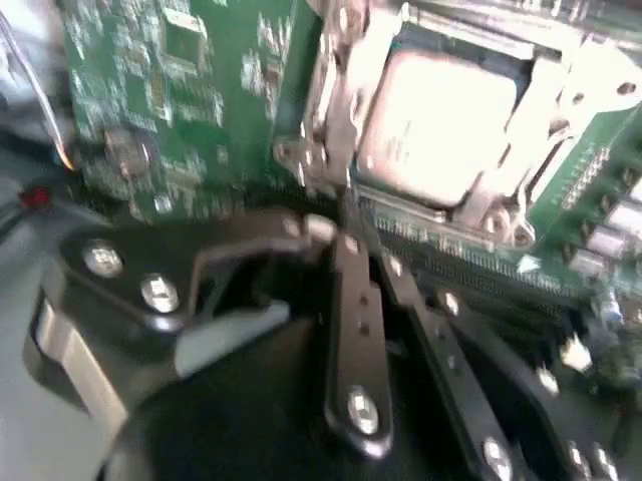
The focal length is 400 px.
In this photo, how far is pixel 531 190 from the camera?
131mm

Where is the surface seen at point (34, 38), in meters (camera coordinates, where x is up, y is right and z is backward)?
(0.089, -0.126, -0.174)

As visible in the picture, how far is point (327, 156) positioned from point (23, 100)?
0.165 metres

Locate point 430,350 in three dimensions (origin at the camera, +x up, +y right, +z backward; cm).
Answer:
(-2.4, 2.4, -8.6)

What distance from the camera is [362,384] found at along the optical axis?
2.75 inches

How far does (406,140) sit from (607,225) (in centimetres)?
7.3

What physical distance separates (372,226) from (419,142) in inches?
1.30

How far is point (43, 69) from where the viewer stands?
185mm

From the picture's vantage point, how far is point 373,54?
119mm

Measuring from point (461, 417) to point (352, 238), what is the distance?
60 millimetres

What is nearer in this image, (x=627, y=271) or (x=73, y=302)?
(x=73, y=302)

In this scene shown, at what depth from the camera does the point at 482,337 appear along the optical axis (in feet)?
0.349

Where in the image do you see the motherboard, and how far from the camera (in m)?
(172, 90), 0.153 m

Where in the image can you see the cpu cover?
[336, 111]

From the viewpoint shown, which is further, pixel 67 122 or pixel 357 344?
pixel 67 122

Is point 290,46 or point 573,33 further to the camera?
point 290,46

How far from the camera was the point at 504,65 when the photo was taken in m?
0.115

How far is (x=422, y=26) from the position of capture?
0.114m

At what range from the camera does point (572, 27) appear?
4.23 inches
